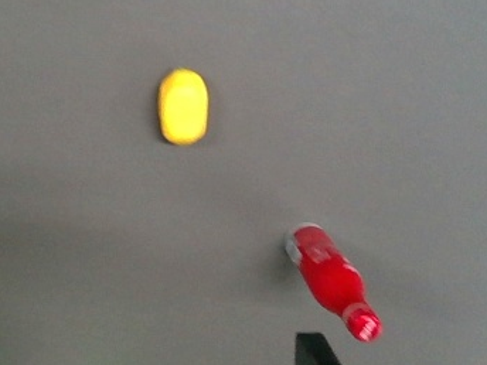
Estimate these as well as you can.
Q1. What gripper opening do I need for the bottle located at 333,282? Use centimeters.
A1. 4.9 centimeters

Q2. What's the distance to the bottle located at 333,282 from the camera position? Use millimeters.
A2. 536 millimeters

